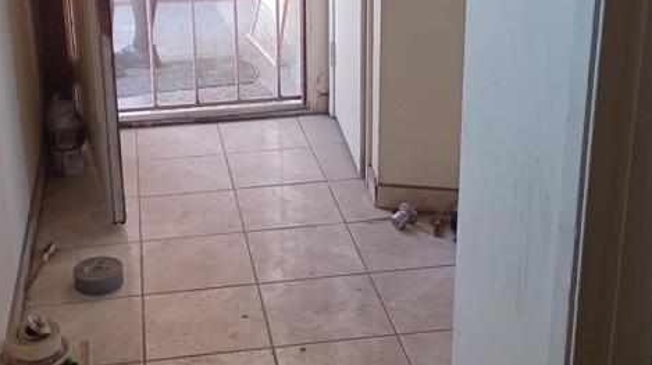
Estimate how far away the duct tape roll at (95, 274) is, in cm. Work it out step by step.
Edges: (72, 276), (124, 276)
True span ~ 14.7 cm
Span in pixels = 124 - 72 = 52 px
Focal length ~ 1030 px
Depth = focal length * true span / span in pixels = 1030 * 14.7 / 52 = 291.2 cm
